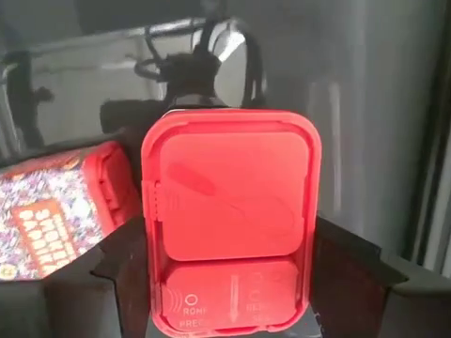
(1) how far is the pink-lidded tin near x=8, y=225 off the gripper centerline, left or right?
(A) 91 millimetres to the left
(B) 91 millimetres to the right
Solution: (A)
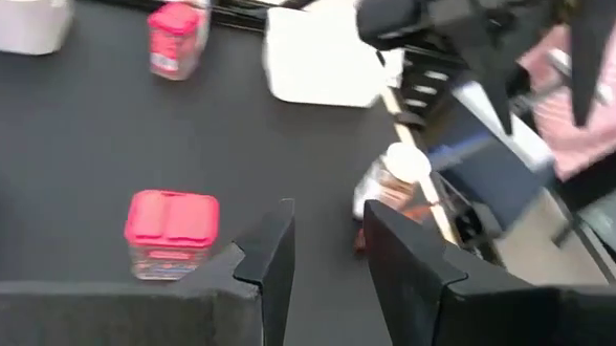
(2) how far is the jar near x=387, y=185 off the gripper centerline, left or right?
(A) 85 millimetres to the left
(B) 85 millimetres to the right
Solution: (B)
